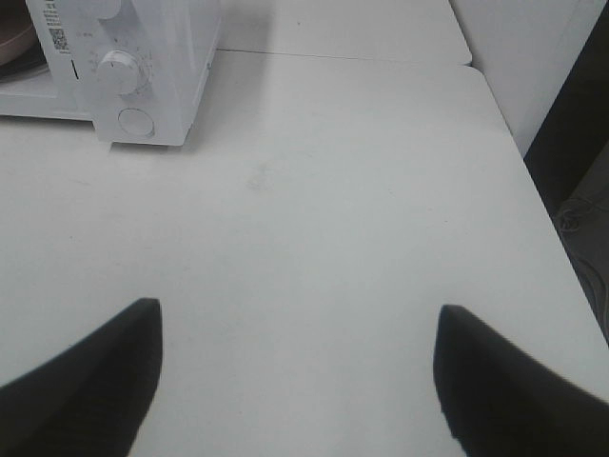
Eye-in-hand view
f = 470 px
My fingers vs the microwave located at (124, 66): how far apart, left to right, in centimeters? 15.7 cm left.
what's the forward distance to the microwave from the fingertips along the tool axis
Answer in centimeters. 35.7 cm ahead.
